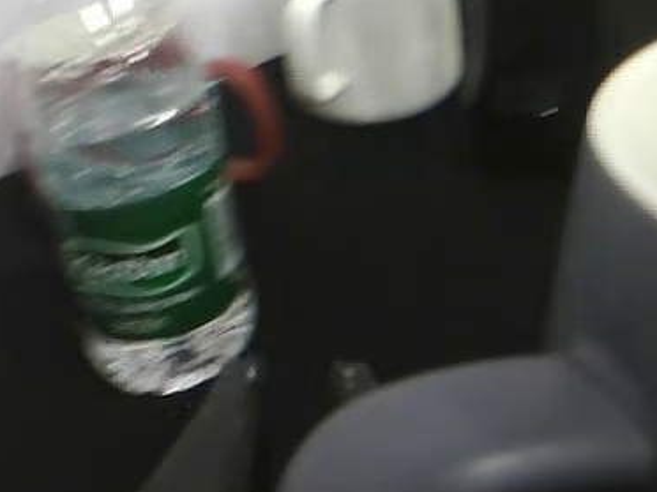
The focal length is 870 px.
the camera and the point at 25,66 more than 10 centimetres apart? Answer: yes
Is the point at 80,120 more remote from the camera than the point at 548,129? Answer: no
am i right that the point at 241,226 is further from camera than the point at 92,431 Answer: yes
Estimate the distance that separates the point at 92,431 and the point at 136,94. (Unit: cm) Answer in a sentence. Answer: The distance of the point at 92,431 from the point at 136,94 is about 11.3 centimetres.
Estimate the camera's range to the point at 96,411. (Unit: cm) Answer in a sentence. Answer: The range from the camera to the point at 96,411 is 29.1 centimetres.
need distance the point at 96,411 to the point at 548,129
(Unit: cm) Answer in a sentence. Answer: Taking depth into account, the point at 96,411 and the point at 548,129 are 21.6 centimetres apart.
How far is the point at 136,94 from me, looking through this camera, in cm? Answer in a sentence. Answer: The z-distance from the camera to the point at 136,94 is 24.3 centimetres.
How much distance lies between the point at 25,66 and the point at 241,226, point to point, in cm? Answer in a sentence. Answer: The estimated distance from the point at 241,226 to the point at 25,66 is 14.7 centimetres.
